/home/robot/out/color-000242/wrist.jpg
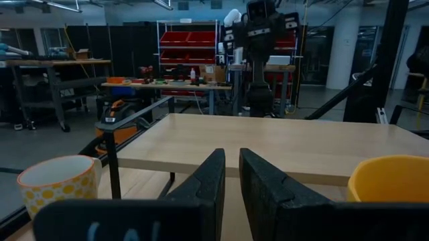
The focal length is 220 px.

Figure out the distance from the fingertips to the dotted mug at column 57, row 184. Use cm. About 25.3 cm from the dotted mug at column 57, row 184.
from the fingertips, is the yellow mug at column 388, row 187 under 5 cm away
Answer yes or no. No.
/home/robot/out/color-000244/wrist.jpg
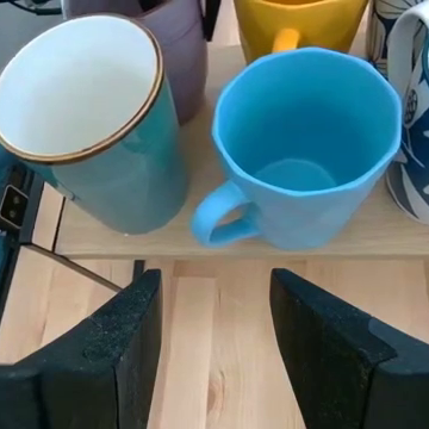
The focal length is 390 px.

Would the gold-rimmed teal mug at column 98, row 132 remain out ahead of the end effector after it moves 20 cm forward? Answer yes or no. No.
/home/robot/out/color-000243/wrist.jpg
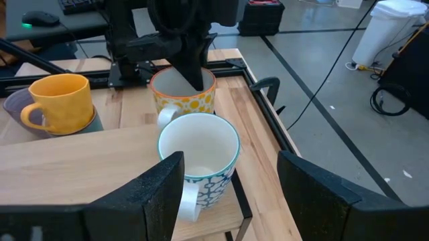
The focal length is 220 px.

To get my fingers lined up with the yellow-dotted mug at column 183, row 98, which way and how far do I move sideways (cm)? I'd say 4.6 cm to the left.
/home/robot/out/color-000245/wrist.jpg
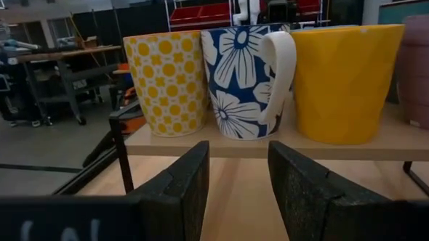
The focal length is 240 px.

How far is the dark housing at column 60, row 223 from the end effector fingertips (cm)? Roughly 8.3 cm.
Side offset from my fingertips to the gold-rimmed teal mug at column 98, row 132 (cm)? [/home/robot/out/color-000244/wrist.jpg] Just about 5.3 cm to the left.
